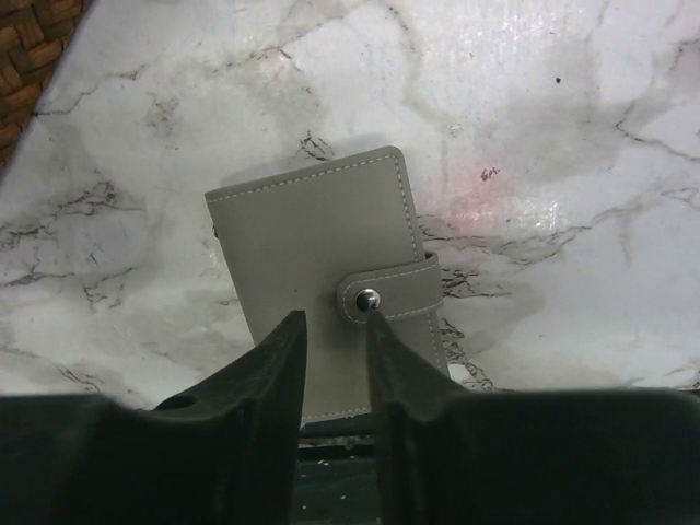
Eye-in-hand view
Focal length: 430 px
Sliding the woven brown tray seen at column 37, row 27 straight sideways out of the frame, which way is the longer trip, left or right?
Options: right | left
right
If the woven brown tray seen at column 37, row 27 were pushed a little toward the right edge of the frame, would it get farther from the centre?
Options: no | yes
no
